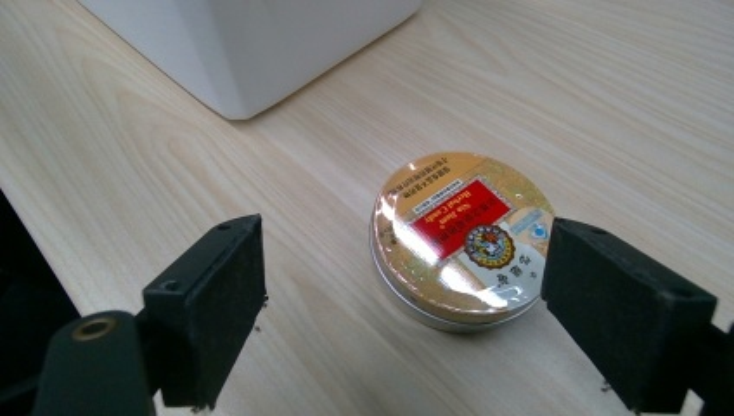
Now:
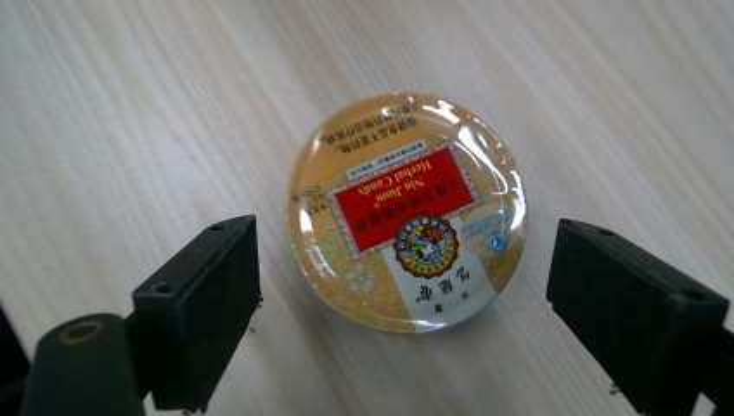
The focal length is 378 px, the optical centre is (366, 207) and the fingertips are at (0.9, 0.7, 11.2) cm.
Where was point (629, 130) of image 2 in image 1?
[595, 157]
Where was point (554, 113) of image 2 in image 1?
[537, 158]
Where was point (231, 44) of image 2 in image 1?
[293, 163]
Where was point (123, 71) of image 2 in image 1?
[218, 197]
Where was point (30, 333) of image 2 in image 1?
out of view
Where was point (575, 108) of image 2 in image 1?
[550, 151]
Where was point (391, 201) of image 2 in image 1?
[451, 222]
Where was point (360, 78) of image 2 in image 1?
[391, 163]
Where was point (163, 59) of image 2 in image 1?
[246, 183]
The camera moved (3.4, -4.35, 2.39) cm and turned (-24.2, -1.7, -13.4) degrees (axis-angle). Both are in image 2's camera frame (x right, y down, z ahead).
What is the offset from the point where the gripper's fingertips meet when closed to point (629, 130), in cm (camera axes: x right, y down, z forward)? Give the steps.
In image 1: (595, 157)
Lens distortion: small
Without the rotation = (595, 157) rotated by (24.2, 1.7, 13.4) degrees = (668, 42)
Disparity in y = 42 - 130 = -88 px
Pixels from centre = 42 - 207 = -165 px
Depth = (focal length * move down - pixels from centre * move ahead) / disparity = (378 * (-4.35) - (-165) * 2.39) / (-88) = (-1644.3 - (-394.35)) / (-88) = -1249.95 / (-88) = 14.2 cm
Right of the camera = (x - centre x) * depth / focal length = (629 - 366) * 14.2 / 378 = 9.9 cm
Down from the camera = (y - centre y) * depth / focal length = (130 - 207) * 14.2 / 378 = -2.9 cm
Offset = (right, down, depth) - fingertips = (9.9, -2.9, 14.2) - (0.9, 0.7, 11.2) = (9.0, -3.6, 3.0) cm
If I closed now, would that point be between the fingertips? no
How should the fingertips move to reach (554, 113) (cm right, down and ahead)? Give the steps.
In image 1: (537, 158)
Lens distortion: small
Without the rotation = (537, 158) rotated by (24.2, 1.7, 13.4) degrees = (603, 27)
Disparity in y = 27 - 113 = -86 px
Pixels from centre = 27 - 207 = -180 px
Depth = (focal length * move down - pixels from centre * move ahead) / disparity = (378 * (-4.35) - (-180) * 2.39) / (-86) = (-1644.3 - (-430.2)) / (-86) = -1214.1 / (-86) = 14.1 cm
Right of the camera = (x - centre x) * depth / focal length = (554 - 366) * 14.1 / 378 = 7.0 cm
Down from the camera = (y - centre y) * depth / focal length = (113 - 207) * 14.1 / 378 = -3.5 cm
Offset = (right, down, depth) - fingertips = (7.0, -3.5, 14.1) - (0.9, 0.7, 11.2) = (6.1, -4.2, 2.9) cm
If I closed now, would that point be between the fingertips? no
